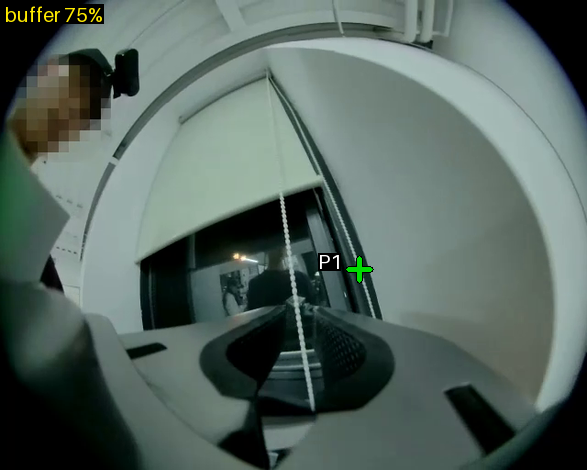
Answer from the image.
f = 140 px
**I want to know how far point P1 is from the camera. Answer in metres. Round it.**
Maybe 0.23 m.

